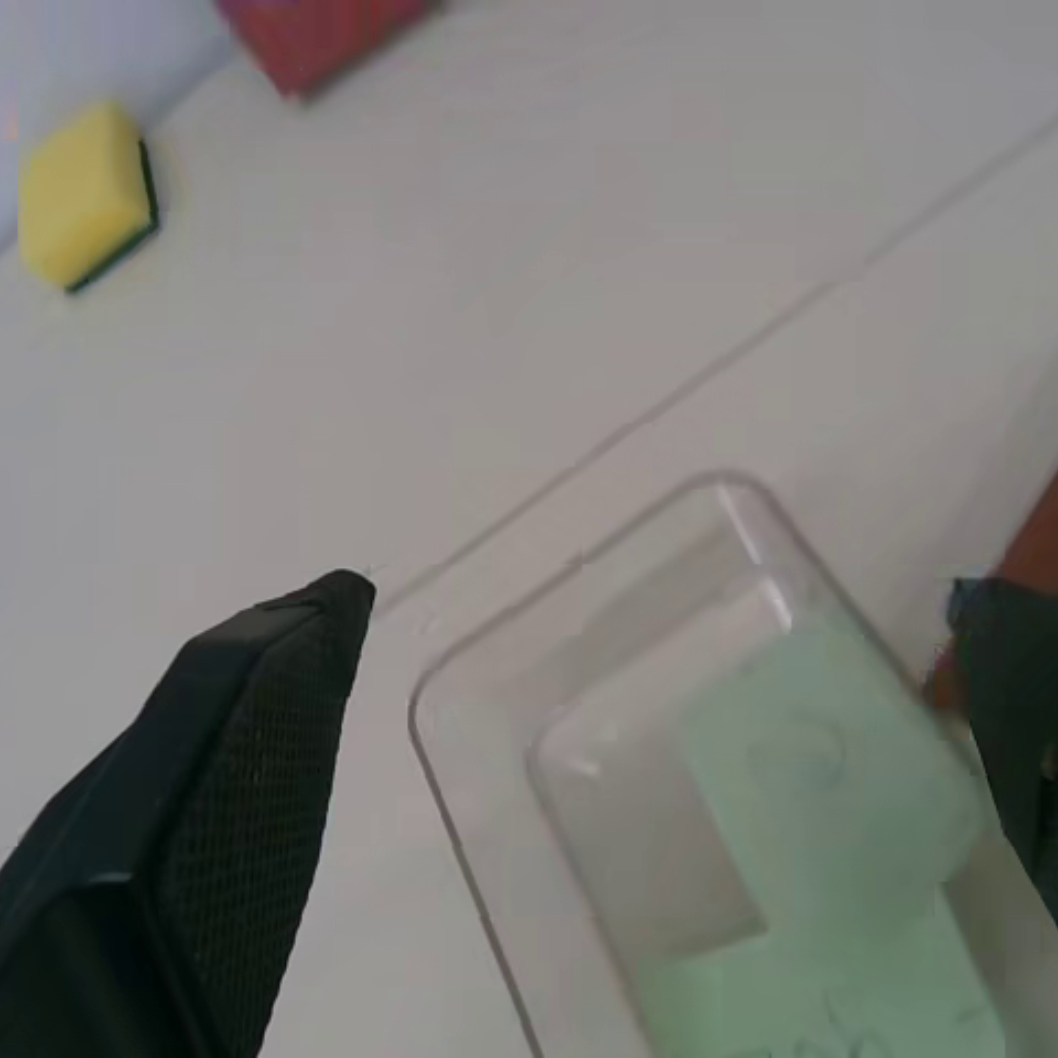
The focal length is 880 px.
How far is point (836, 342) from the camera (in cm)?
25.9
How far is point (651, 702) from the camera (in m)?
0.235
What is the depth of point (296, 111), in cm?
45.0
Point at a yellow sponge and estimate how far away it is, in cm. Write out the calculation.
Position in the image: (84, 195)
Edge pixels: (20, 247), (145, 150)
Span in the image = sqrt((145 - 20)^2 + (247 - 150)^2) = 158 px
Actual span: about 8.6 cm
Distance from the camera = focal length * actual span / span in the image = 880 * 8.6 / 158 = 47.9 cm
